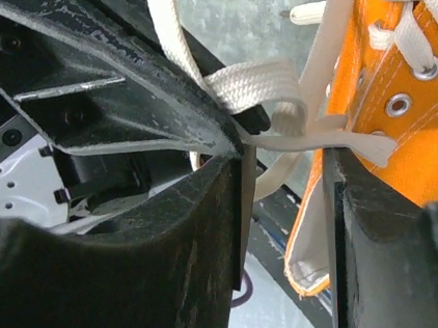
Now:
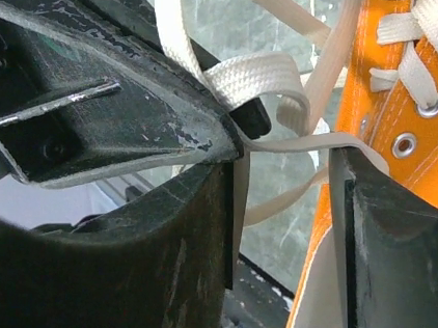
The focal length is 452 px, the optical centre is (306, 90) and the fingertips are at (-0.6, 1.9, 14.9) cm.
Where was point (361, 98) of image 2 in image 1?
[362, 48]
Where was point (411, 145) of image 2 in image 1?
[406, 105]
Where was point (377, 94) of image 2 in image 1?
[374, 52]
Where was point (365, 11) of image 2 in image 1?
out of view
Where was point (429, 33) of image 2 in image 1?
out of view
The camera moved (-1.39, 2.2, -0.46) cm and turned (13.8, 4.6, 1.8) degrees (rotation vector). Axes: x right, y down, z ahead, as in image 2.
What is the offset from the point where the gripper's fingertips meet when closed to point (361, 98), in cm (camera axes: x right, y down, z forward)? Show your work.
In image 1: (362, 48)
Lens distortion: small
With the camera's turn undone = (362, 48) rotated by (-13.8, -4.6, -1.8) degrees = (326, 156)
Parallax in y = 156 - 98 = 58 px
Pixels from centre = 156 - 90 = 66 px
Depth = (focal length * move down - pixels from centre * move ahead) / parallax = (452 * 2.2 - 66 * (-0.46)) / 58 = (994.4 - (-30.36)) / 58 = 1024.76 / 58 = 17.7 cm
Right of the camera = (x - centre x) * depth / focal length = (361 - 306) * 17.7 / 452 = 2.2 cm
Down from the camera = (y - centre y) * depth / focal length = (98 - 90) * 17.7 / 452 = 0.3 cm
From the fingertips = (right, down, depth) - fingertips = (2.2, 0.3, 17.7) - (-0.6, 1.9, 14.9) = (2.8, -1.6, 2.8) cm
Between the fingers? no
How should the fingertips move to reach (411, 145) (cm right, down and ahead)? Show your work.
In image 1: (406, 105)
Lens distortion: small
With the camera's turn undone = (406, 105) rotated by (-13.8, -4.6, -1.8) degrees = (373, 213)
Parallax in y = 213 - 145 = 68 px
Pixels from centre = 213 - 90 = 123 px
Depth = (focal length * move down - pixels from centre * move ahead) / parallax = (452 * 2.2 - 123 * (-0.46)) / 68 = (994.4 - (-56.58)) / 68 = 1050.98 / 68 = 15.5 cm
Right of the camera = (x - centre x) * depth / focal length = (411 - 306) * 15.5 / 452 = 3.6 cm
Down from the camera = (y - centre y) * depth / focal length = (145 - 90) * 15.5 / 452 = 1.9 cm
From the fingertips = (right, down, depth) - fingertips = (3.6, 1.9, 15.5) - (-0.6, 1.9, 14.9) = (4.2, 0.0, 0.6) cm
Between the fingers? maybe
